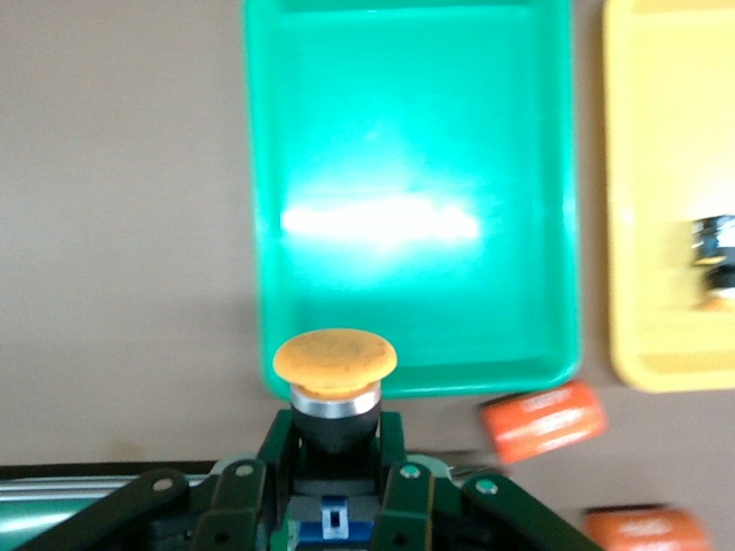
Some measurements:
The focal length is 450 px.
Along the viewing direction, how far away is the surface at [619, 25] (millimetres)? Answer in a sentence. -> From the viewpoint of this photo, the surface at [619, 25] is 340 mm away.
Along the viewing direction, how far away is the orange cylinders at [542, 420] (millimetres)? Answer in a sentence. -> From the viewpoint of this photo, the orange cylinders at [542, 420] are 345 mm away.
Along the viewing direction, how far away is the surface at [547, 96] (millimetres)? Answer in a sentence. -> From the viewpoint of this photo, the surface at [547, 96] is 357 mm away.
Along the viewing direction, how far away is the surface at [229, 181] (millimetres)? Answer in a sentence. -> From the viewpoint of this photo, the surface at [229, 181] is 364 mm away.
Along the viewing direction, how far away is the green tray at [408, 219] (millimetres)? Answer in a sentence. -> From the viewpoint of this photo, the green tray at [408, 219] is 369 mm away.
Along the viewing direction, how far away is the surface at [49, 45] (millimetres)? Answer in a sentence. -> From the viewpoint of this photo, the surface at [49, 45] is 356 mm away.
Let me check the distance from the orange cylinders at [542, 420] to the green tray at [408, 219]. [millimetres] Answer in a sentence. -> The actual distance between the orange cylinders at [542, 420] and the green tray at [408, 219] is close to 192 mm.
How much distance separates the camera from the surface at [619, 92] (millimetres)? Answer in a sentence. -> Judging by eye, the surface at [619, 92] is 340 mm from the camera.
